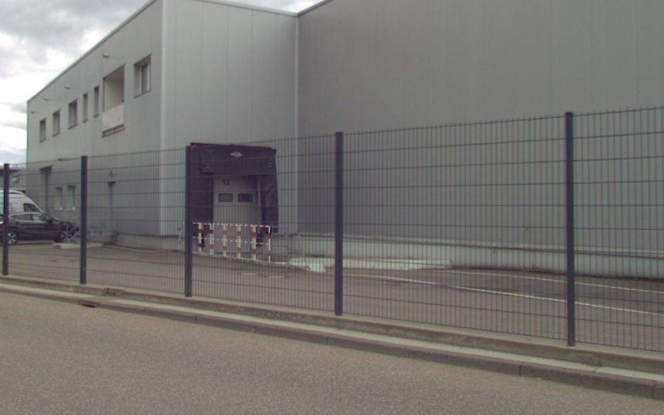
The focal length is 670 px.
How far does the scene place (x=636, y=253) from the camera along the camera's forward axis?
15.9 m

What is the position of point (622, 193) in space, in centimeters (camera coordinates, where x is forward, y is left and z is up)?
(1643, -655, 34)

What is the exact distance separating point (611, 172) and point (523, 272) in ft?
10.9

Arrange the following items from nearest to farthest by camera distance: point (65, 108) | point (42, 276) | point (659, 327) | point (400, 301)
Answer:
point (659, 327)
point (400, 301)
point (42, 276)
point (65, 108)

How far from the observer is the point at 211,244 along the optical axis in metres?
22.3

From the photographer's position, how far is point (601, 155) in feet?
55.2

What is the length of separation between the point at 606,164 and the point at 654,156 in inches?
43.2

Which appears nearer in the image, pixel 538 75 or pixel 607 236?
pixel 607 236

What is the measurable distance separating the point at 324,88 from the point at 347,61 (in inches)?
69.7

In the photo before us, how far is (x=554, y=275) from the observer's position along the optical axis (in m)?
17.2

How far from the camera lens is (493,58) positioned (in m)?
19.4

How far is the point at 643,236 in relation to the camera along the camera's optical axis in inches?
630

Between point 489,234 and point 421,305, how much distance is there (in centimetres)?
973

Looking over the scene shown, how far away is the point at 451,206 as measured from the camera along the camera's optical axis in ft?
68.0

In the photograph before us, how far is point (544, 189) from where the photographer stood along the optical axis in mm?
18167

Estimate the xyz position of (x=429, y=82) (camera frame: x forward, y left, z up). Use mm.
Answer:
(21398, -2959, 3803)

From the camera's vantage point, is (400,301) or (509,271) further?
(509,271)

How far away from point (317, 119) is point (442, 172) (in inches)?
279

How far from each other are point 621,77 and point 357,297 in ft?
30.0

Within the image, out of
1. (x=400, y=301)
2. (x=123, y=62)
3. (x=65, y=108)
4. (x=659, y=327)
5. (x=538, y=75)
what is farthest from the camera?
(x=65, y=108)

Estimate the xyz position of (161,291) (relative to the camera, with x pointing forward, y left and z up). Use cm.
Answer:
(1095, 286, -138)

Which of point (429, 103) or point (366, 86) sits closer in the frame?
point (429, 103)

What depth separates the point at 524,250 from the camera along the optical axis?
60.2 feet
